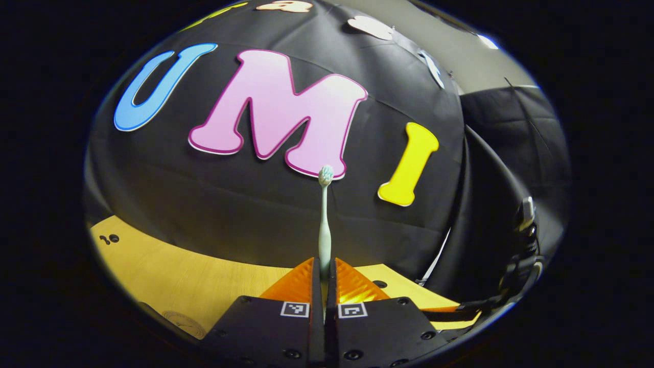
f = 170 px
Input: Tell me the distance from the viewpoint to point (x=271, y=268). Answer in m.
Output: 0.420 m.
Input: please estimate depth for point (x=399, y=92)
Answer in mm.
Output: 421 mm.
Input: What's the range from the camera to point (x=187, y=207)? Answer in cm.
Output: 28.0 cm.
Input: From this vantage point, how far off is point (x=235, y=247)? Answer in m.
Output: 0.358 m.
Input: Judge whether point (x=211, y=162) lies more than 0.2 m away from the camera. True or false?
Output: True.
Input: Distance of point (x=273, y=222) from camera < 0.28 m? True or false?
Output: False.
